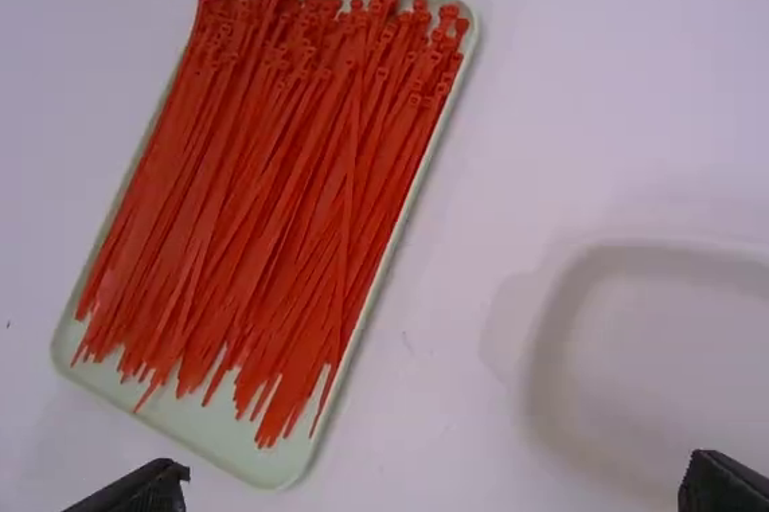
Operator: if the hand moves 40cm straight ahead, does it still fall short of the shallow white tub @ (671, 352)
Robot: No.
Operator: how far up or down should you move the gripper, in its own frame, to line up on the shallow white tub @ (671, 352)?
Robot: Down by 8.7cm.
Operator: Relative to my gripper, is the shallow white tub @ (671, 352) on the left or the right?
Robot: Right.
